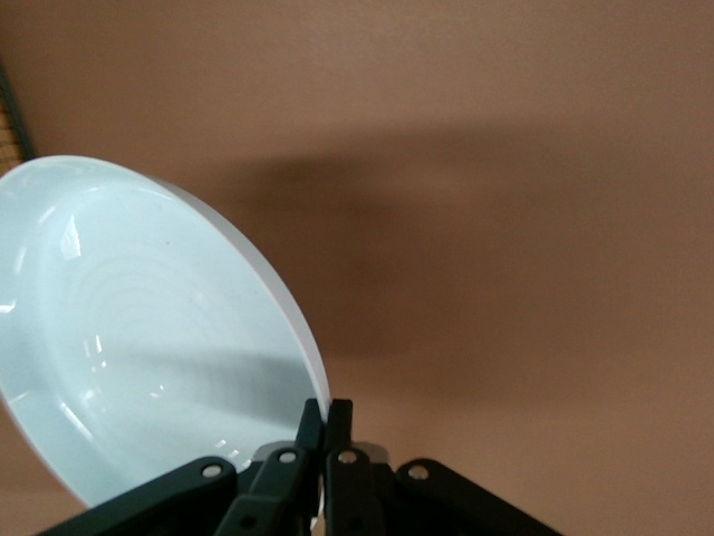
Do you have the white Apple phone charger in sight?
Nope

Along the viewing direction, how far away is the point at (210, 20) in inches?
Approx. 12.9 in

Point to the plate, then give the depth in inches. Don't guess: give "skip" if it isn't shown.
(146, 336), 8.1 in

